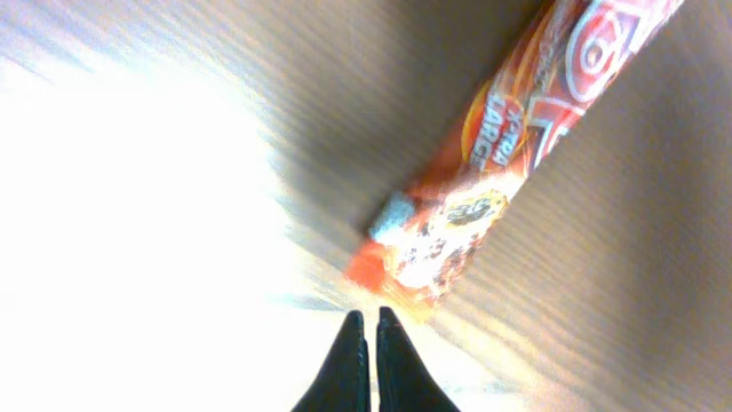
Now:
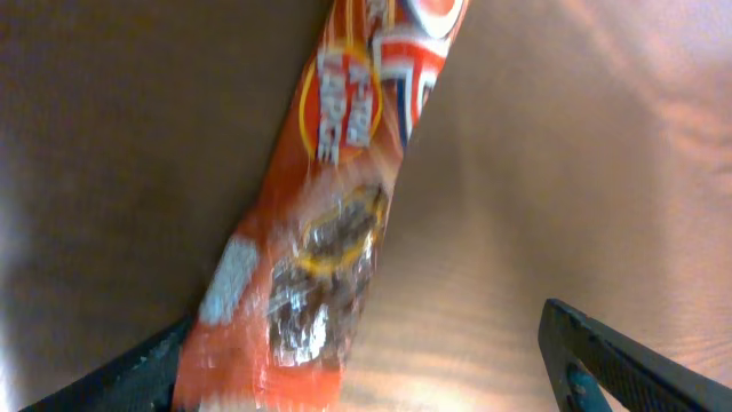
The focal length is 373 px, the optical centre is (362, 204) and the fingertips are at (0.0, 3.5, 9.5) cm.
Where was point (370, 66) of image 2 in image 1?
[523, 113]
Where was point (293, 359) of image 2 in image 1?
[409, 282]
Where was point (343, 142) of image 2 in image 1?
[490, 158]
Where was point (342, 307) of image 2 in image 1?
[452, 260]
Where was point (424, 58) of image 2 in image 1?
[565, 116]
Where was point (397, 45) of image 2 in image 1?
[547, 104]
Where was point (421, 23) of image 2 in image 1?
[570, 91]
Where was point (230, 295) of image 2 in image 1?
[391, 228]
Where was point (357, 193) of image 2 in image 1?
[488, 194]
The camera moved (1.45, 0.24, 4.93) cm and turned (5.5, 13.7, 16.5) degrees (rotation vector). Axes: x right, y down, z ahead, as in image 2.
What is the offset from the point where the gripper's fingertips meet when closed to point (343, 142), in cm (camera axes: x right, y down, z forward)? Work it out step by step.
Same point in image 1: (490, 158)
Lens distortion: small
Corrected for the turn = (490, 158) rotated by (-5.5, -13.7, -16.5) degrees = (384, 175)
Disparity in x = 384 - 343 = 41 px
Pixels from centre = 384 - 362 = 22 px
Depth = (focal length · move right - pixels from centre · move ahead) / disparity = (373 · 1.45 - 22 · 4.93) / 41 = (540.85 - 108.46) / 41 = 432.39 / 41 = 10.5 cm
Right of the camera = (x - centre x) · depth / focal length = (343 - 362) · 10.5 / 373 = -0.5 cm
Down from the camera = (y - centre y) · depth / focal length = (142 - 204) · 10.5 / 373 = -1.7 cm
From the fingertips = (right, down, depth) - fingertips = (-0.5, -1.7, 10.5) - (0.0, 3.5, 9.5) = (-0.5, -5.2, 1.0) cm
Would closing now pinch that exact spot? no
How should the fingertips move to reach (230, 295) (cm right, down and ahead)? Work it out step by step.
Same point in image 1: (391, 228)
Lens distortion: small
Corrected for the turn = (391, 228) rotated by (-5.5, -13.7, -16.5) degrees = (313, 268)
Disparity in x = 313 - 230 = 83 px
Pixels from centre = 313 - 362 = -49 px
Depth = (focal length · move right - pixels from centre · move ahead) / disparity = (373 · 1.45 - (-49) · 4.93) / 83 = (540.85 - (-241.57)) / 83 = 782.42 / 83 = 9.4 cm
Right of the camera = (x - centre x) · depth / focal length = (230 - 362) · 9.4 / 373 = -3.3 cm
Down from the camera = (y - centre y) · depth / focal length = (295 - 204) · 9.4 / 373 = 2.3 cm
From the fingertips = (right, down, depth) - fingertips = (-3.3, 2.3, 9.4) - (0.0, 3.5, 9.5) = (-3.3, -1.2, -0.1) cm
Would closing now pinch that exact spot? maybe
